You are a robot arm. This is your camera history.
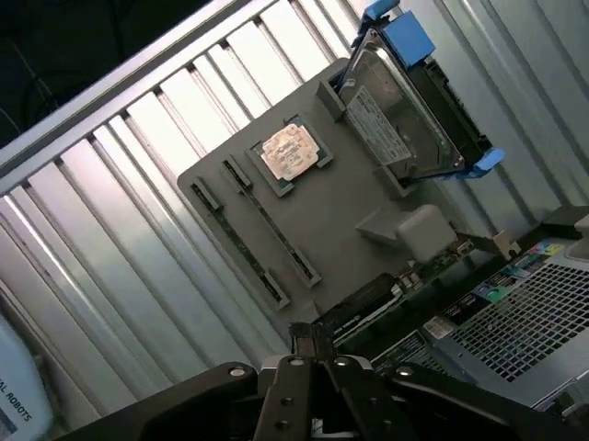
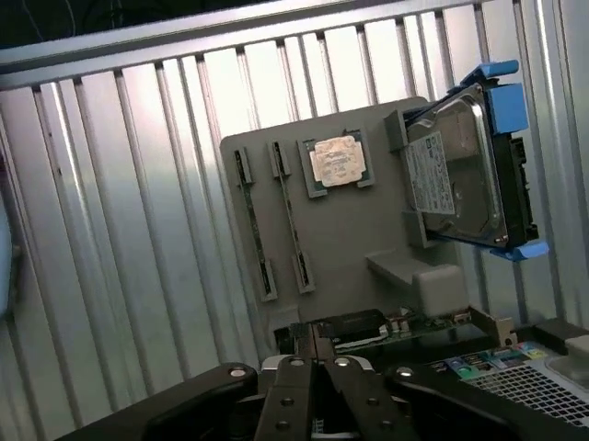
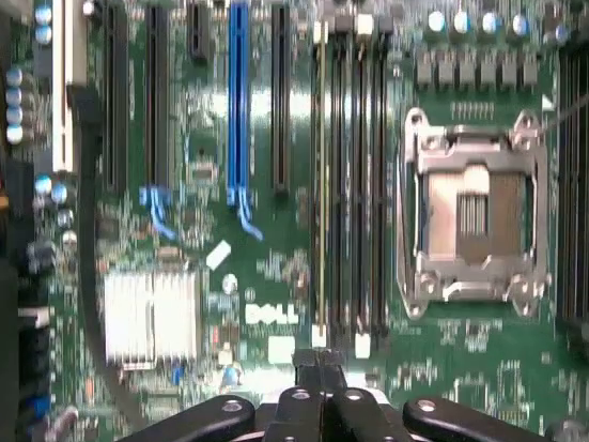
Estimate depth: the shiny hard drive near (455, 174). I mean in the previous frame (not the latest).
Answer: ~24.7 centimeters
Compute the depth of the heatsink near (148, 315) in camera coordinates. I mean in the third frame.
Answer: ~20.1 centimeters
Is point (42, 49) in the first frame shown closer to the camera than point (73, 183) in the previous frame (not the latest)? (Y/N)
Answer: N
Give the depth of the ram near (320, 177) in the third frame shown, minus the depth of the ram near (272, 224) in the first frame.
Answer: -14.1 centimeters
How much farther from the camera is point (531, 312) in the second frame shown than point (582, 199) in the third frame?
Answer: 16.8 centimeters
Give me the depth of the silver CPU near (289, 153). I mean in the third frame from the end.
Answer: ~33.7 centimeters
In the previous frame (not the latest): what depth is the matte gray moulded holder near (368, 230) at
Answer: ~35.4 centimeters
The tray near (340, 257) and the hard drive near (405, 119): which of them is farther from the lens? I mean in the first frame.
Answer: the tray
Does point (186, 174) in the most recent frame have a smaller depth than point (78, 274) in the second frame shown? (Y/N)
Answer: Y
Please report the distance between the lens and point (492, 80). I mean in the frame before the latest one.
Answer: ~20.7 centimeters
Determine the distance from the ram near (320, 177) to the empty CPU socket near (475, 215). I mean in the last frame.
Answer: ~7.9 centimeters
